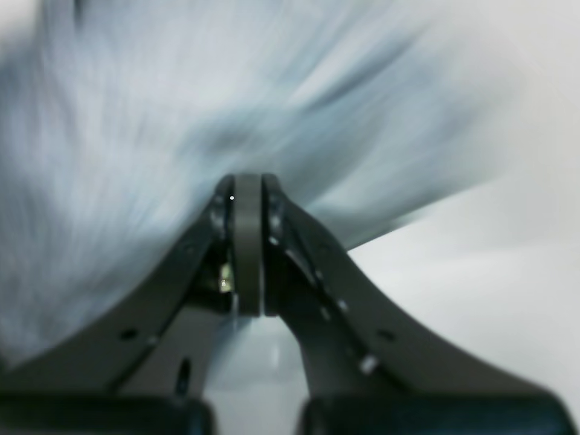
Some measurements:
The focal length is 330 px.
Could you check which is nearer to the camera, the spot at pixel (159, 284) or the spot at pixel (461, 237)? spot at pixel (159, 284)
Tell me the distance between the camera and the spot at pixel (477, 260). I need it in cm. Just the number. 13
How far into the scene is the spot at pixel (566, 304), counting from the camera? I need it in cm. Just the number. 13
